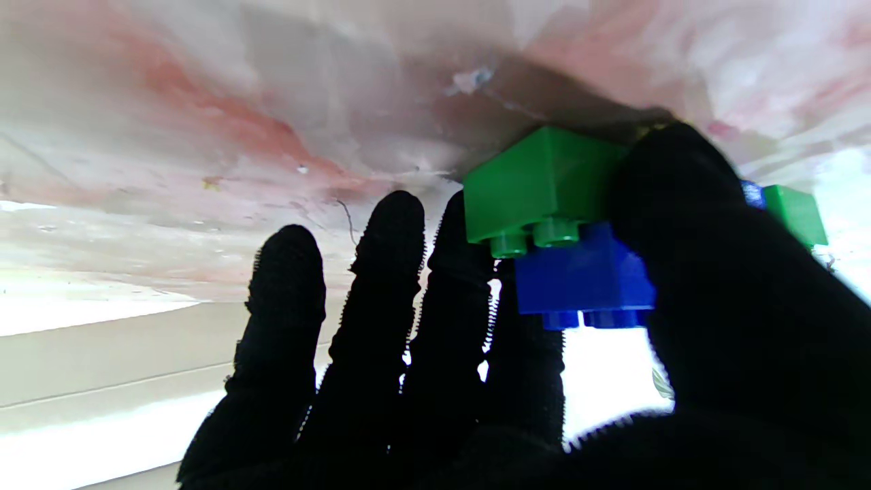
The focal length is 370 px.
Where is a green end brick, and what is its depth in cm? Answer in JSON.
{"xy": [533, 191], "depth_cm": 7.8}
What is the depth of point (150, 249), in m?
0.17
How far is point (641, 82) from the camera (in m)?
0.07
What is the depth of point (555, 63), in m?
0.06
